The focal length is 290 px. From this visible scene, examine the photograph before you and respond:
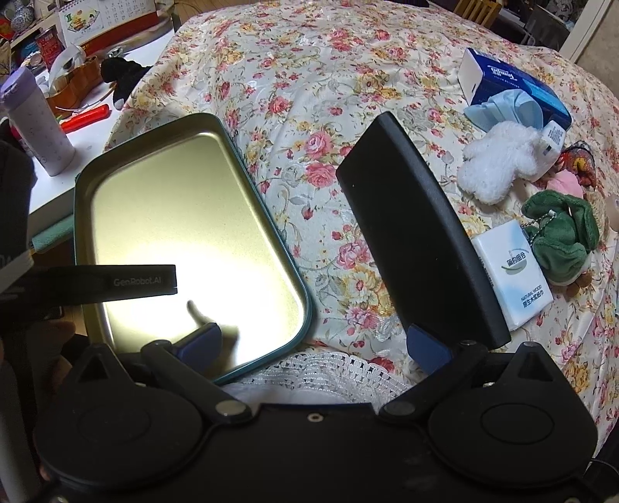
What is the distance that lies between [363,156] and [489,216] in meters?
0.121

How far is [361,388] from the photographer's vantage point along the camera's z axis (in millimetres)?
192

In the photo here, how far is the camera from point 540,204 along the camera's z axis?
0.169 meters

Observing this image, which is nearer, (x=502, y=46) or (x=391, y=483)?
(x=391, y=483)

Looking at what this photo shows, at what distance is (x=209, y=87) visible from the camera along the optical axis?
1.088 ft

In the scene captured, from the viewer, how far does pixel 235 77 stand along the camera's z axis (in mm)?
294

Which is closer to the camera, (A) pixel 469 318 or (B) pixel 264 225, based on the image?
(A) pixel 469 318

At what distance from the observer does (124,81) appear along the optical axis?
350 millimetres

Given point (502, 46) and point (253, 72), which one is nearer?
point (253, 72)

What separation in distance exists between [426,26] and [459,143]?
392 mm

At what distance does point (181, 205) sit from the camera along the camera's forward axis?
27.7 centimetres

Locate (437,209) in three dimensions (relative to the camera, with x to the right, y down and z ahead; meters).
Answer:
(0.067, -0.026, 0.150)

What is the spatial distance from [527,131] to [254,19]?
434mm

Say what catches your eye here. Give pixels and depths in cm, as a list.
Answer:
- open gold-lined tin tray (174, 217): 27.1 cm
- floral cloth (310, 97): 26.0 cm
- black rectangular lid (414, 240): 16.7 cm
- blue tissue box (488, 79): 24.1 cm
- white tissue pack (511, 271): 16.6 cm

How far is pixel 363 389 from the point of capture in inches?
7.54

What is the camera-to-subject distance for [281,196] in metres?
0.244

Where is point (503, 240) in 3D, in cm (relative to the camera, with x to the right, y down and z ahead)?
(13.2, -1.1, 17.4)

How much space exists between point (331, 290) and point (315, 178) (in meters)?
0.091
